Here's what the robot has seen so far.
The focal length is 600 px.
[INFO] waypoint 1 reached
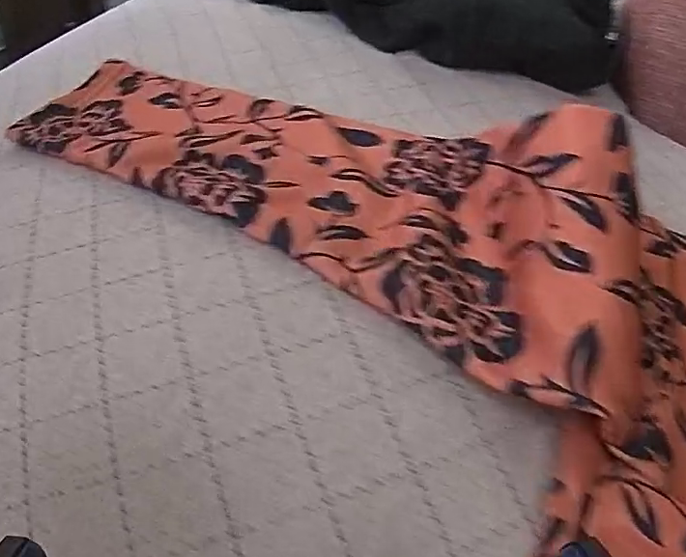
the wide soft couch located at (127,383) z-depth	212 mm
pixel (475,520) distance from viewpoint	185 mm
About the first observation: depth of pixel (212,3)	537 mm
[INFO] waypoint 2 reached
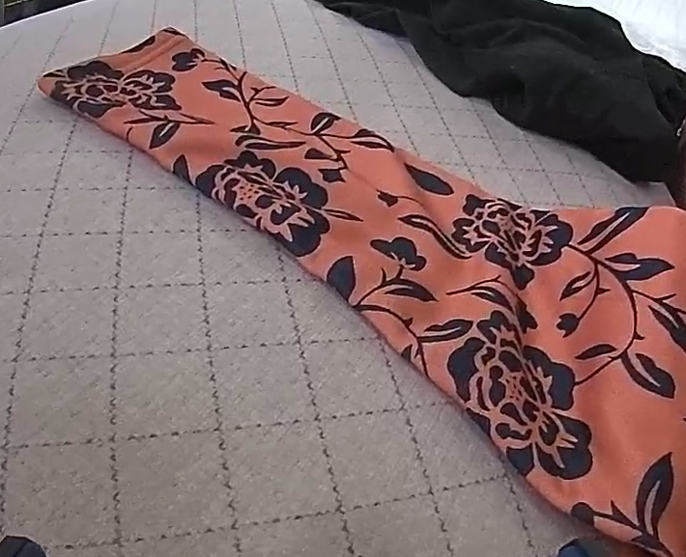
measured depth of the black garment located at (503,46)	441 mm
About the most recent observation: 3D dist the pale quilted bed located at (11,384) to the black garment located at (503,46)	423 mm
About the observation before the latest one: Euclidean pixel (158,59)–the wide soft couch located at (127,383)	329 mm
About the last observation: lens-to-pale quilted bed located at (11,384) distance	166 mm
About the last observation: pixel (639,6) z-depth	684 mm
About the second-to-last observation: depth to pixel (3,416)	194 mm
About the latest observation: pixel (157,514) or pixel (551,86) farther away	Pixel (551,86)
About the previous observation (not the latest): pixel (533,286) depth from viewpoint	243 mm
